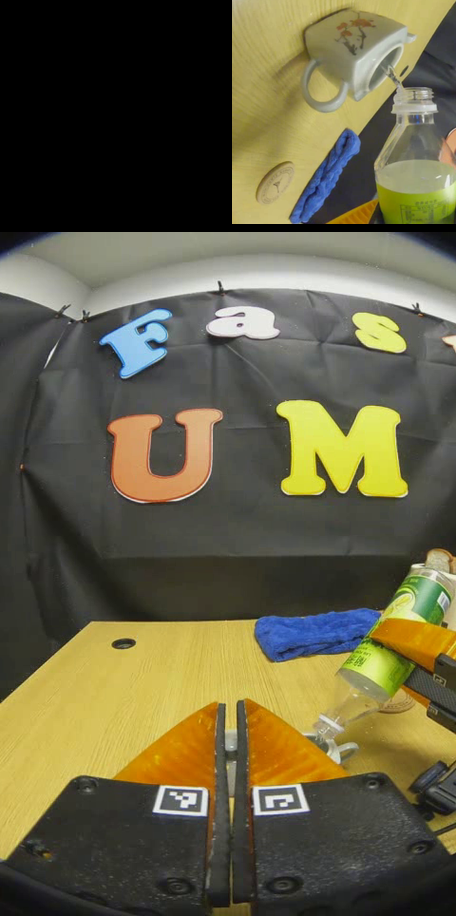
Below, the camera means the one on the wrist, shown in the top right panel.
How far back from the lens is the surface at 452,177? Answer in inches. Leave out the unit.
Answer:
3.0
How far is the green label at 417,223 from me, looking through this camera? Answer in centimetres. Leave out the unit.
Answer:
7.5
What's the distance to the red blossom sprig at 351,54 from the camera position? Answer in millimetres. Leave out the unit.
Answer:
81
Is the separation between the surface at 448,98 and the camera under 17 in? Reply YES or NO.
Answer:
NO.
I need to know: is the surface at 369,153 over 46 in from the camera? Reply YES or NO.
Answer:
NO.
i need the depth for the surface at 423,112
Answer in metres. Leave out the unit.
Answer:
0.092
